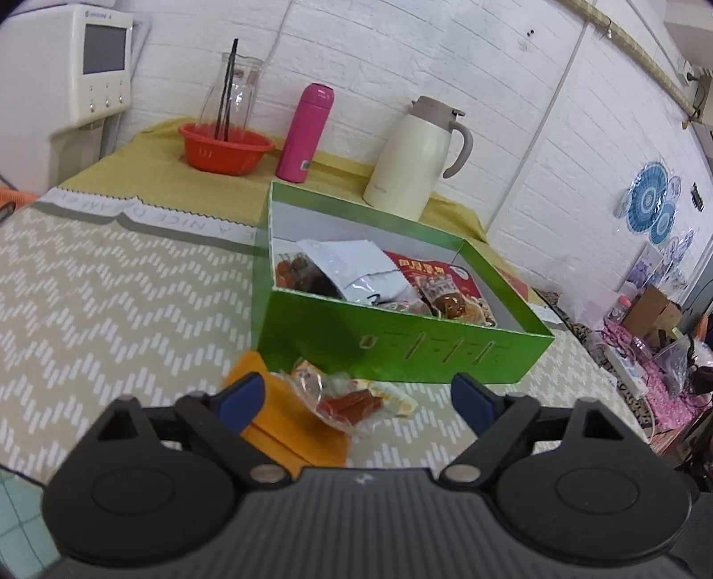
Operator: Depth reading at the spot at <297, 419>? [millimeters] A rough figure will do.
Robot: From the viewpoint of this photo, the spot at <297, 419> is 171 mm away.
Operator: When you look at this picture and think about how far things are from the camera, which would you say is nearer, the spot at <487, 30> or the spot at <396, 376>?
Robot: The spot at <487, 30> and the spot at <396, 376> differ in depth, and the closer of them is the spot at <396, 376>.
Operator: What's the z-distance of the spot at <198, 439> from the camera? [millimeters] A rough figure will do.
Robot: Judging by eye, the spot at <198, 439> is 69 mm from the camera.
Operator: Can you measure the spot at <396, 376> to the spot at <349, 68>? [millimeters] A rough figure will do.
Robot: In the real scene, the spot at <396, 376> and the spot at <349, 68> are separated by 614 mm, point to point.
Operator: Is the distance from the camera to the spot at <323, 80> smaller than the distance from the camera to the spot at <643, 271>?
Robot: yes
